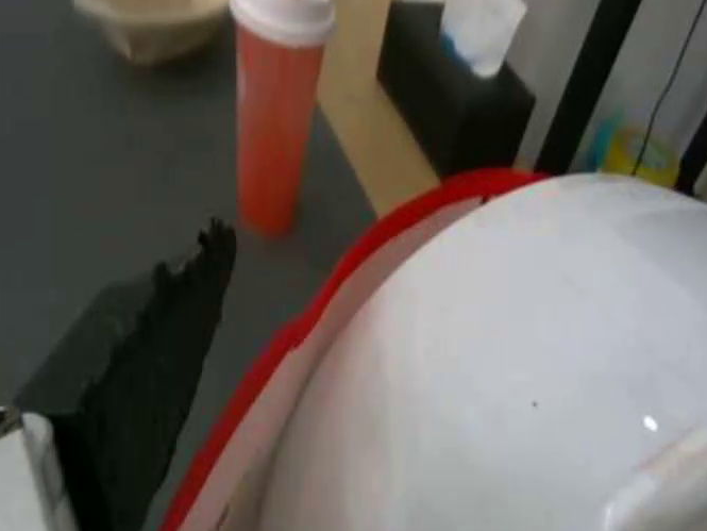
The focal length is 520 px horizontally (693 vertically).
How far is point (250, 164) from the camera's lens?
0.502m

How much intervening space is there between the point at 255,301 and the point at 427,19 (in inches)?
16.10

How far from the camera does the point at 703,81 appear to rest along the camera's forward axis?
107.7 centimetres

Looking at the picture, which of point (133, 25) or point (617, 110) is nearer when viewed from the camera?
point (133, 25)

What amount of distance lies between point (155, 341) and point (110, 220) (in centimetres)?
48.3

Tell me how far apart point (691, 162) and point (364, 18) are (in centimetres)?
84.8

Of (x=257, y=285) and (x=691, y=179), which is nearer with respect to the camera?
(x=257, y=285)

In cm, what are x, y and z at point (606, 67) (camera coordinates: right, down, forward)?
(39.2, -23.0, 75.3)

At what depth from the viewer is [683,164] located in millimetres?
1167

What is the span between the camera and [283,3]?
0.412 m

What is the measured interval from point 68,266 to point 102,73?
24.5 centimetres

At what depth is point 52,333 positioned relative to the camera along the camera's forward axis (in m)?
0.452

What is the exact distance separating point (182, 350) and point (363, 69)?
2.382 ft

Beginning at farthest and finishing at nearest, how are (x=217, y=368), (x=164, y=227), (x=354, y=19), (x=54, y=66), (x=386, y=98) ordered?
(x=354, y=19)
(x=386, y=98)
(x=54, y=66)
(x=164, y=227)
(x=217, y=368)

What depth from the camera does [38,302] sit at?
0.466m

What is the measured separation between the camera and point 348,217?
1.951 ft

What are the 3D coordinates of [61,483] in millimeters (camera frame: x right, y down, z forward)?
(-40, 23, 76)

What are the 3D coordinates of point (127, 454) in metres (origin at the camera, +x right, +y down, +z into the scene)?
(-0.036, 0.023, 0.087)

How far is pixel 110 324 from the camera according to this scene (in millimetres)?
90

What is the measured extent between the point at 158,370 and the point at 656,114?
123.8 centimetres

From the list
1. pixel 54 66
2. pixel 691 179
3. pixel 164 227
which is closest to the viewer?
pixel 164 227

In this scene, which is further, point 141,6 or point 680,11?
point 680,11

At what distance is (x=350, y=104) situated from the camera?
729 millimetres
